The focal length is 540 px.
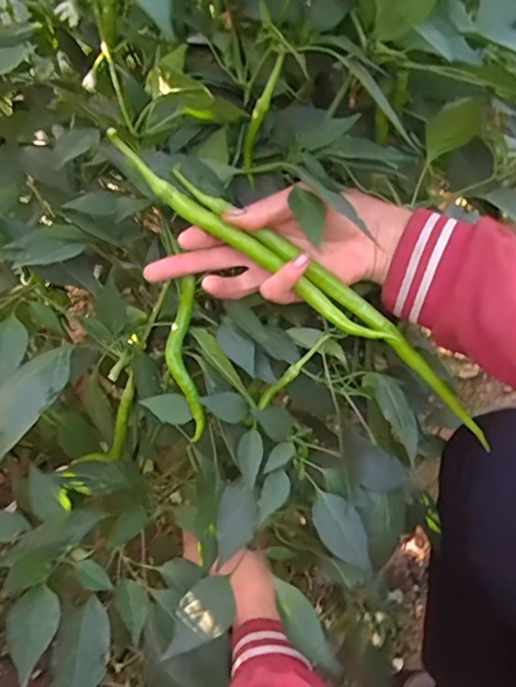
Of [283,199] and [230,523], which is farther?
[230,523]

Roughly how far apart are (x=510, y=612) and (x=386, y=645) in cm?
40.6

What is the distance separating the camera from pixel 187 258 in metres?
0.401

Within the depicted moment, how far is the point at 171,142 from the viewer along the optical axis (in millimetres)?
405

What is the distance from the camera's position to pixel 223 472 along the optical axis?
1.399 feet

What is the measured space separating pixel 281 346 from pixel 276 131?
0.163m

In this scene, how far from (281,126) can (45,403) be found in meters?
0.261

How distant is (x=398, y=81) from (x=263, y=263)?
0.156 m

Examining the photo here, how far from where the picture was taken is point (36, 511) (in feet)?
1.343

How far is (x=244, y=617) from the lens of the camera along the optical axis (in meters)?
0.426

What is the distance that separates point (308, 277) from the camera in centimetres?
39.8

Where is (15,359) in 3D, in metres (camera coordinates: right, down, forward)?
(-0.183, 0.012, 0.406)

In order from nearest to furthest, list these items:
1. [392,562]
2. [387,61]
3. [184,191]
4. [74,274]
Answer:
1. [387,61]
2. [184,191]
3. [74,274]
4. [392,562]

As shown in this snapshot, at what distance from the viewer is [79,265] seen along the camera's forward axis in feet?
1.483

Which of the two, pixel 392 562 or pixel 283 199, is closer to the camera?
pixel 283 199

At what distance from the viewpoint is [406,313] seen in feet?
1.358

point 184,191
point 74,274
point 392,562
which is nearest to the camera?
point 184,191

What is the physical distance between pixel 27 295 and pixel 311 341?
237mm

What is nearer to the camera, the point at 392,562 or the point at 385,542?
the point at 385,542

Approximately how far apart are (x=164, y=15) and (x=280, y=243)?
0.541 ft

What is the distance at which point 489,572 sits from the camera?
1.645ft

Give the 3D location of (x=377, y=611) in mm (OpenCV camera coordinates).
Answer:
(196, 439, 880)

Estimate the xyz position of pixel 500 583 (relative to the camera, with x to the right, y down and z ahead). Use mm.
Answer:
(224, 221, 495)
